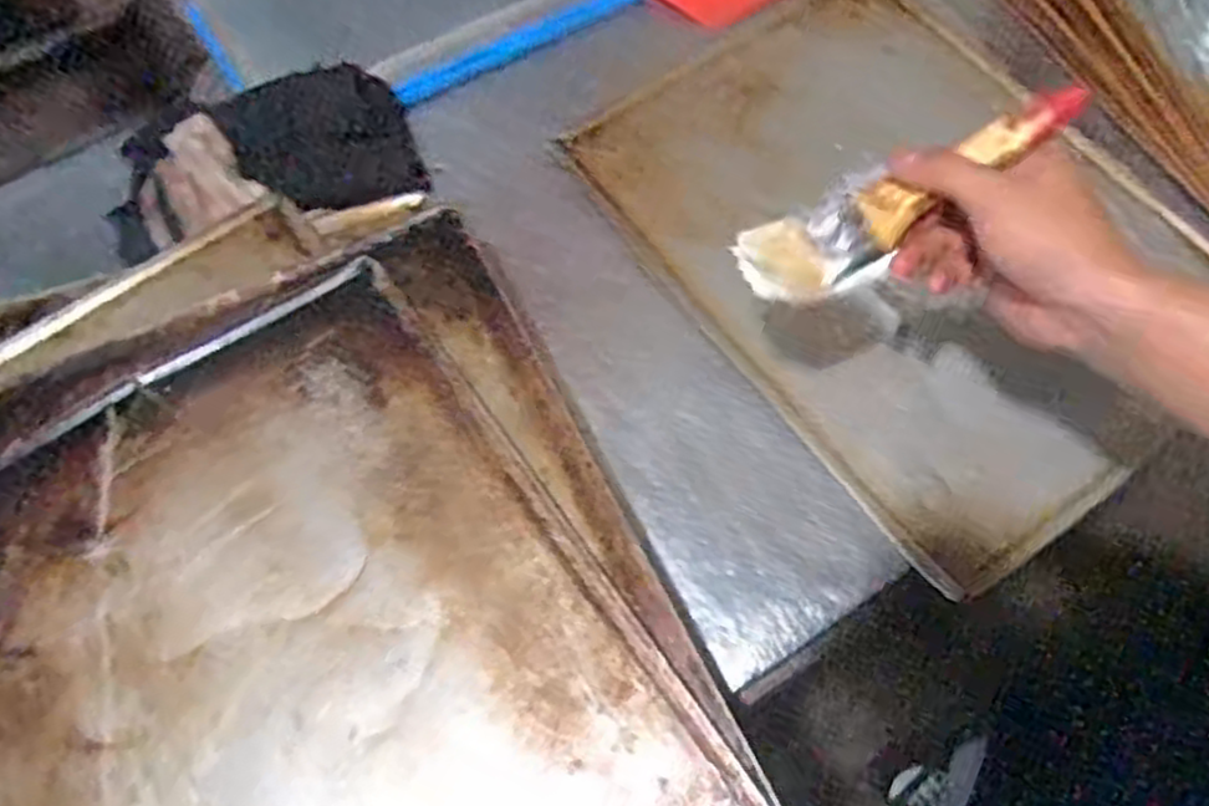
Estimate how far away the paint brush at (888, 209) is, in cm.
44.2
